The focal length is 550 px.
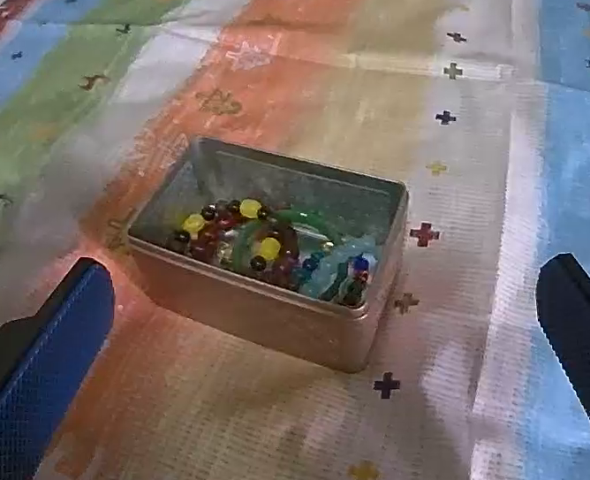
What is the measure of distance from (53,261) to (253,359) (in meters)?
0.149

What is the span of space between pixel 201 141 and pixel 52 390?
0.264m

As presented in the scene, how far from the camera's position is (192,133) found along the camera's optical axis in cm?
42.3

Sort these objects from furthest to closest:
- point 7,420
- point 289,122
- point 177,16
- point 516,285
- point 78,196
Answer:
point 177,16
point 289,122
point 78,196
point 516,285
point 7,420

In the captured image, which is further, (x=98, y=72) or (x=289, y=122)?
(x=98, y=72)

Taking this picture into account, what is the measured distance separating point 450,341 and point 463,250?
70 mm

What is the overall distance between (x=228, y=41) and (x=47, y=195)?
0.768ft

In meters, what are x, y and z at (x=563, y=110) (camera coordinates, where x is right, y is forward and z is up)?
(0.223, 0.402, 0.099)

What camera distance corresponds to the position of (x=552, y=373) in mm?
284

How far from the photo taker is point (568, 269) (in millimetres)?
102

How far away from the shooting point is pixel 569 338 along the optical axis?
0.327ft

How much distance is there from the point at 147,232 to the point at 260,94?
193mm

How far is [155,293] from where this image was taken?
0.328 metres

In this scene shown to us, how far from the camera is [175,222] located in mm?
342

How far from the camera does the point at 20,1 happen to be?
1.962 feet

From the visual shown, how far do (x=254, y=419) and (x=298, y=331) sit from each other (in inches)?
2.14

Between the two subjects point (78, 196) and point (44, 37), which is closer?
point (78, 196)

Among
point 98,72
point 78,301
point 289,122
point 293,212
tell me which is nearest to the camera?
point 78,301

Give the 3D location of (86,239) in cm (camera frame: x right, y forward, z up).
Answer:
(-14.2, 35.5, -0.4)

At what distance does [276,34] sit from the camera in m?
0.503

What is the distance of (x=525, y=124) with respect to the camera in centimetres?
40.0

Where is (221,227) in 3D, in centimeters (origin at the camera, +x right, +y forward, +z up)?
(-4.8, 35.8, 0.7)

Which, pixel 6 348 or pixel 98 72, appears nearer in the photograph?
pixel 6 348
